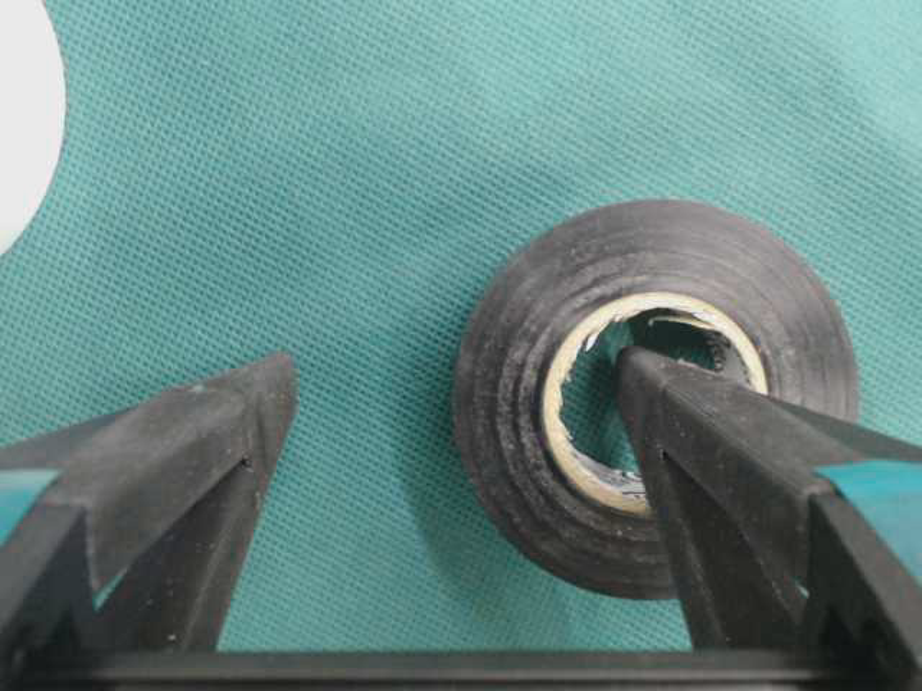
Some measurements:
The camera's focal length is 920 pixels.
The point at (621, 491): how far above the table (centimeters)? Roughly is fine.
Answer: 2
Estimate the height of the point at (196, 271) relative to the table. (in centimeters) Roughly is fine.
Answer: 0
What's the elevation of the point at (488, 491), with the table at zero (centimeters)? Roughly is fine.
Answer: 2
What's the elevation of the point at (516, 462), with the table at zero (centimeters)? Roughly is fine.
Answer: 2
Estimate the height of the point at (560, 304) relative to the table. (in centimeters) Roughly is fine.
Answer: 2
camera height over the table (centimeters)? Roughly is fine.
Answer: 17
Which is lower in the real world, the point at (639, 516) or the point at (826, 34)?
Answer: point at (826, 34)
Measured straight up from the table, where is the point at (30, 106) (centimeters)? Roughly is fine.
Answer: 2
